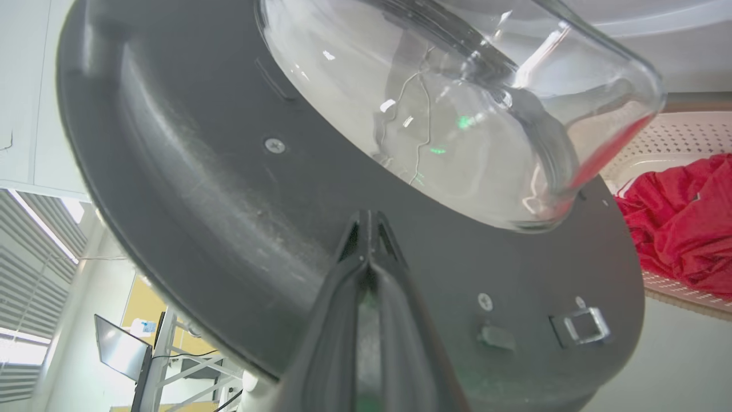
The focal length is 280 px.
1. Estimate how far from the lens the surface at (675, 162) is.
0.423 meters.
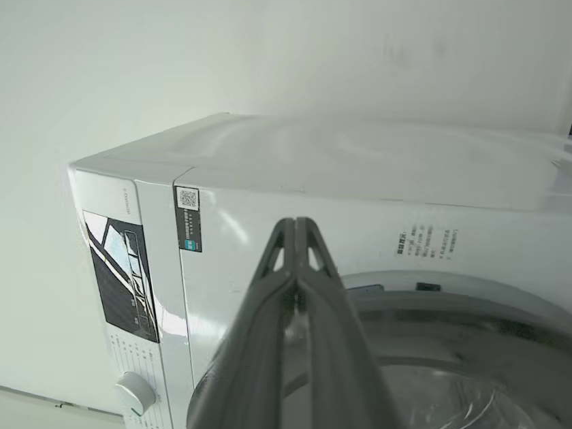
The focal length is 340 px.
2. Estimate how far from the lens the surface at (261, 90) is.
0.863 meters.
